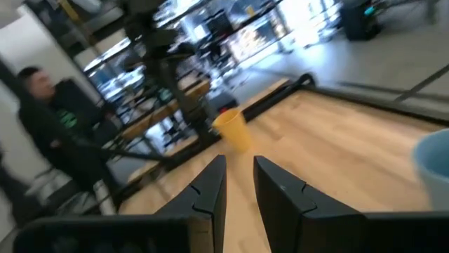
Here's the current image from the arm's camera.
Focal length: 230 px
sensor-to-light blue mug @ x=431, y=151 distance: 27.8 cm
the light blue mug @ x=431, y=151 offset from gripper (L/R): right 24.3 cm
